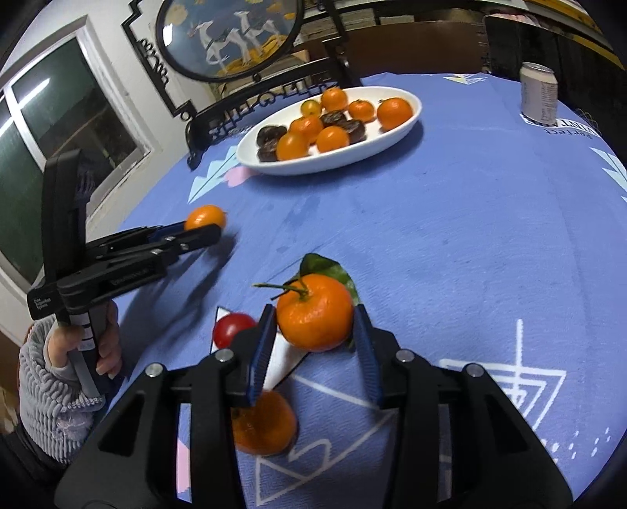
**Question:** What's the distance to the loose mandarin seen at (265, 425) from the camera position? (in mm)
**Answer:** 88

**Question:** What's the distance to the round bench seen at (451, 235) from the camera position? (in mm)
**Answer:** 153

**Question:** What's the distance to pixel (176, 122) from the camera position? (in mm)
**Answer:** 1118

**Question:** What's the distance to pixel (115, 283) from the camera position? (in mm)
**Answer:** 108

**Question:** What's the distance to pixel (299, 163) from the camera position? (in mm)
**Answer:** 213

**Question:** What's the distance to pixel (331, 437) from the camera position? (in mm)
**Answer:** 99

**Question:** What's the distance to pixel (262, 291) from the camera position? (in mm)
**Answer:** 178

